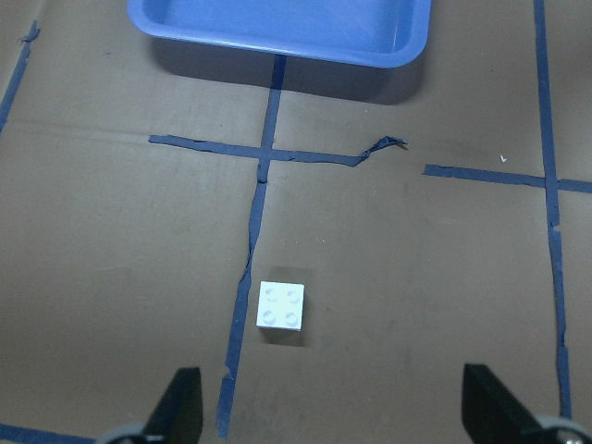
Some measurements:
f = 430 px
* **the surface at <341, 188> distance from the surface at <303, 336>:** 12.3cm
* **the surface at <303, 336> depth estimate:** 31.8cm
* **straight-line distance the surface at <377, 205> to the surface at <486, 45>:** 19.3cm
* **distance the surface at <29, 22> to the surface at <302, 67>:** 27.1cm
